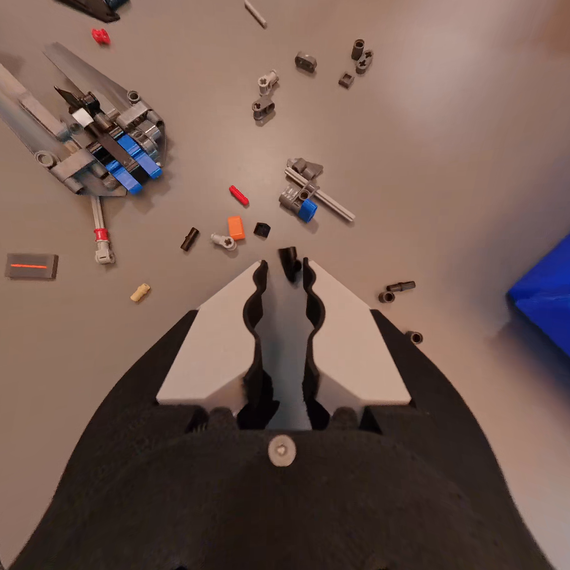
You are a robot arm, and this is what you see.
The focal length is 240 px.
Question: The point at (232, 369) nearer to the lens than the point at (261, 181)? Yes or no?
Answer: Yes.

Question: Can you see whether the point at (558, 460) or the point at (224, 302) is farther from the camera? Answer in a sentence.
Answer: It would be the point at (558, 460).

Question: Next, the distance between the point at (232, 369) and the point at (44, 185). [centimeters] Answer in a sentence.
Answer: That's roughly 20.5 centimeters.

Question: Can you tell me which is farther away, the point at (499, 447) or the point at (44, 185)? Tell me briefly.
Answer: the point at (44, 185)

